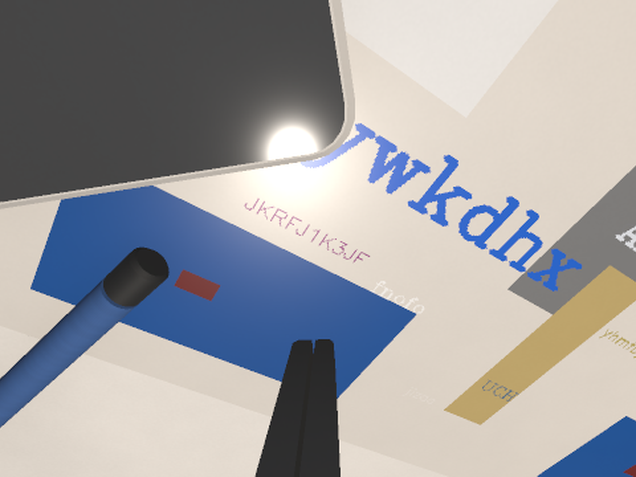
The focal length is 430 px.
fingertip-to-pen near column 51, row 355 lateral offset: Left by 63 millimetres
the pen near column 51, row 355 depth value: 103 millimetres
